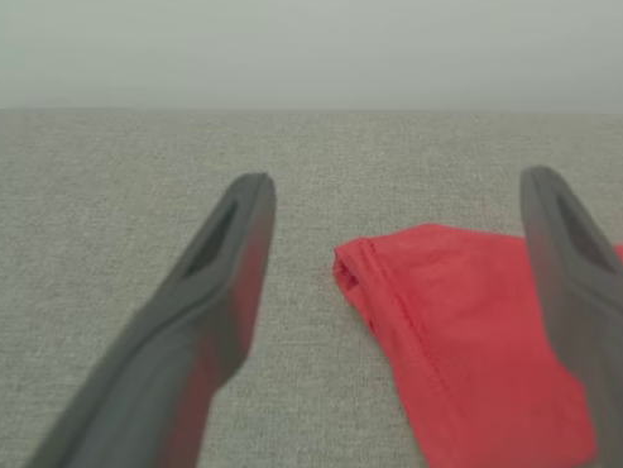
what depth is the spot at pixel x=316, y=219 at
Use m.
0.322 metres
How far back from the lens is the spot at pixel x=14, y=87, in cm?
64.1 centimetres
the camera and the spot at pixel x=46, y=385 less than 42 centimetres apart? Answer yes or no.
Yes
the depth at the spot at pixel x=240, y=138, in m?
0.404 metres
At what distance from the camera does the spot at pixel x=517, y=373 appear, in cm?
21.9 centimetres
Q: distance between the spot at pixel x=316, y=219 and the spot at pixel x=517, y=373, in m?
0.138 metres
